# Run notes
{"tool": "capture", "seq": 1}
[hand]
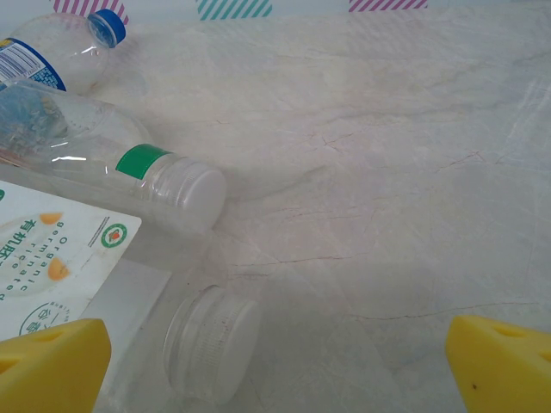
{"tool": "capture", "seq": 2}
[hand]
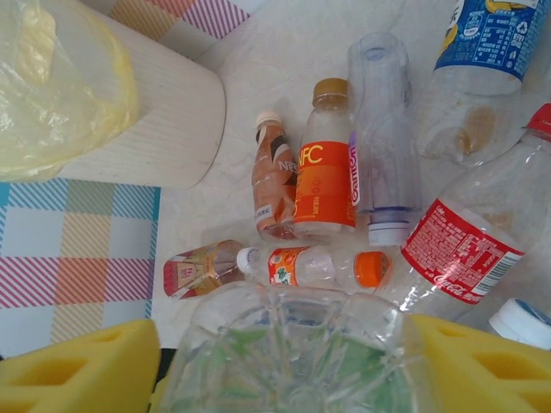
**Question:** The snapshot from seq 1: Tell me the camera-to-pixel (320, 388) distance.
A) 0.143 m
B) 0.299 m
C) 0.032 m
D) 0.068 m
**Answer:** A) 0.143 m

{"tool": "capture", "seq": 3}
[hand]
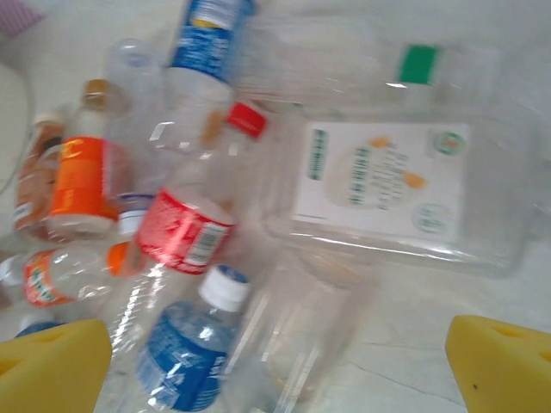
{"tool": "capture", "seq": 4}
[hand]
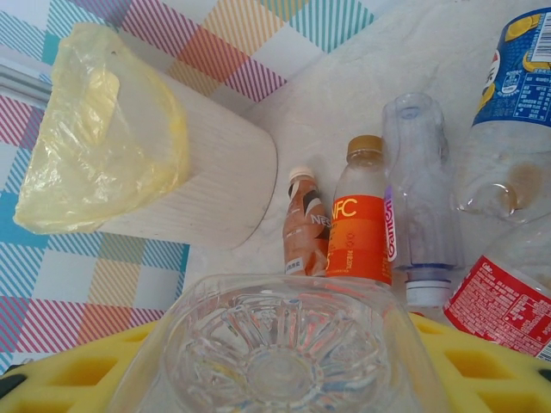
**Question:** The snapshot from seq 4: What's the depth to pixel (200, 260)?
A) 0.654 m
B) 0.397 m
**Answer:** A) 0.654 m

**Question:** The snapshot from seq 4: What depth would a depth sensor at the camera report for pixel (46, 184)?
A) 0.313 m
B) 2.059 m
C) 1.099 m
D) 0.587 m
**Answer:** A) 0.313 m

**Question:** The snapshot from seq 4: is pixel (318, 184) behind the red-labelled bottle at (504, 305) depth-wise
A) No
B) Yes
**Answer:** B) Yes

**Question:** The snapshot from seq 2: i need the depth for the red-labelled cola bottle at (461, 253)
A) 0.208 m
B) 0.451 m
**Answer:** A) 0.208 m

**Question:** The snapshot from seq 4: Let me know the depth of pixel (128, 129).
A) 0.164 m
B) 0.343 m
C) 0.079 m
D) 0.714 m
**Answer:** B) 0.343 m

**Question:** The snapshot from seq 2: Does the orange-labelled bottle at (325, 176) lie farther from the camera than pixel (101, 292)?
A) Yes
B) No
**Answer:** B) No

